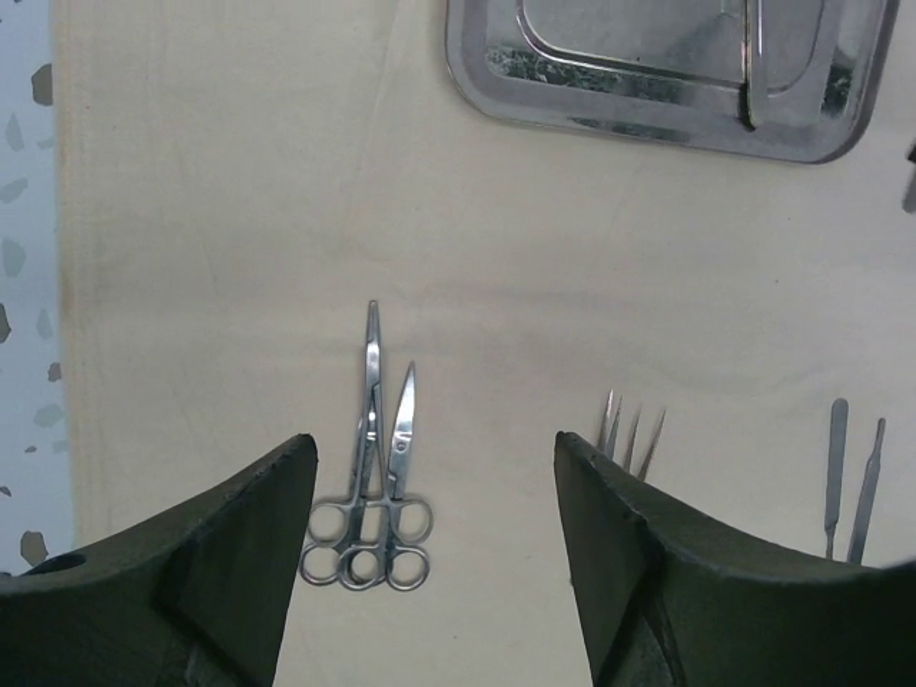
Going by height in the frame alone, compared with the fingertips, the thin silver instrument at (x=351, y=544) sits lower.
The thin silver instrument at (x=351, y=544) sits 0.197 metres from the gripper's fingertips.
